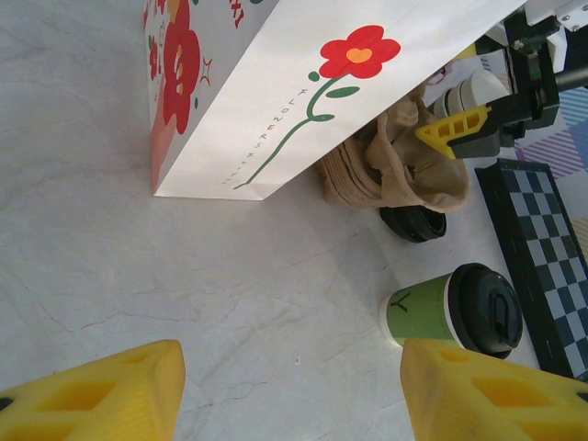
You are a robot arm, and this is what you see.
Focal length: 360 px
In the camera's view, shifting the gripper which way, left or right, would widen the sideways gap to the black lid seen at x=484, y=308?
Answer: left
Drag the black lid horizontally toward the nearest side edge of the frame. Which of its sides is at the back, right or left?
Answer: left
